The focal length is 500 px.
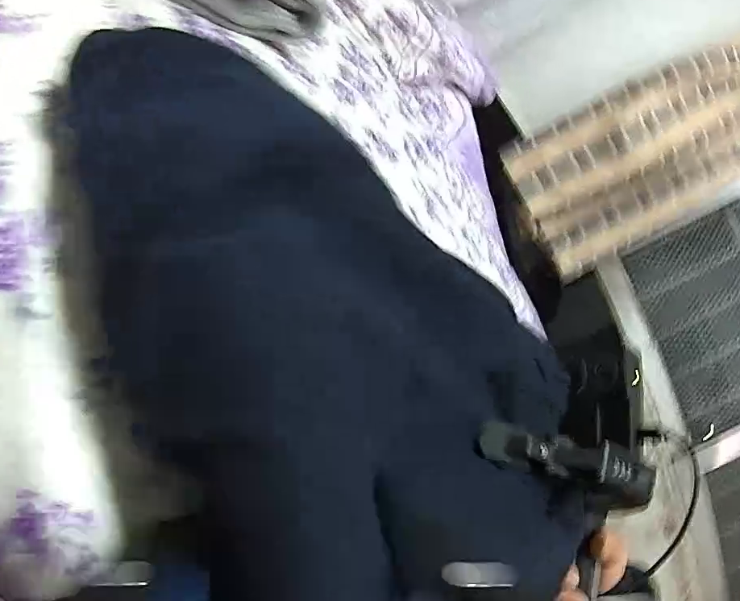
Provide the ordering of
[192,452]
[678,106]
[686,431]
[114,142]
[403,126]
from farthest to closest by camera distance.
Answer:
[686,431] > [678,106] > [403,126] > [114,142] > [192,452]

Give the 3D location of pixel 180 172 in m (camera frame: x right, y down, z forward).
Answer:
(-0.051, -0.036, 0.127)

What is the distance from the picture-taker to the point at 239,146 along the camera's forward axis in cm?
14.7

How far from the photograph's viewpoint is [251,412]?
9.8 cm

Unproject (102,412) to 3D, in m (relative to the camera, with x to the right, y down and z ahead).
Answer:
(-0.063, 0.026, 0.103)

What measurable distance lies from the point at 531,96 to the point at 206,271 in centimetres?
115.0

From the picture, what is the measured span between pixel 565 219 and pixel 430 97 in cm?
35.3

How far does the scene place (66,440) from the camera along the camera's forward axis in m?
0.09

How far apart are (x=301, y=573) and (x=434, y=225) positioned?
461 mm

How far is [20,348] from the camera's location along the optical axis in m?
0.09

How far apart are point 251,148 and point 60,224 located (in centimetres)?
6.4

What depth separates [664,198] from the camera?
85.5 centimetres

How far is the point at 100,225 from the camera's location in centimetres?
11.5

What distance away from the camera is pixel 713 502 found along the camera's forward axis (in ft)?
2.76

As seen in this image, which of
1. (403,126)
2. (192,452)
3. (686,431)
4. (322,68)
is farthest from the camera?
(686,431)

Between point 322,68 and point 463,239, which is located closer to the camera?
point 322,68

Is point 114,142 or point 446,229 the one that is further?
point 446,229

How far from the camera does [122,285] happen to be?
0.11 meters

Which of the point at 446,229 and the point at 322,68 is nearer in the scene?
the point at 322,68

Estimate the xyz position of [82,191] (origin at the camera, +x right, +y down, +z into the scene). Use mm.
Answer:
(-79, -33, 120)

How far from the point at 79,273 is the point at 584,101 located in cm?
117.0

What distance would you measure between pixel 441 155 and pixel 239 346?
732 millimetres

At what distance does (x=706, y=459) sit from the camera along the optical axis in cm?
85.9
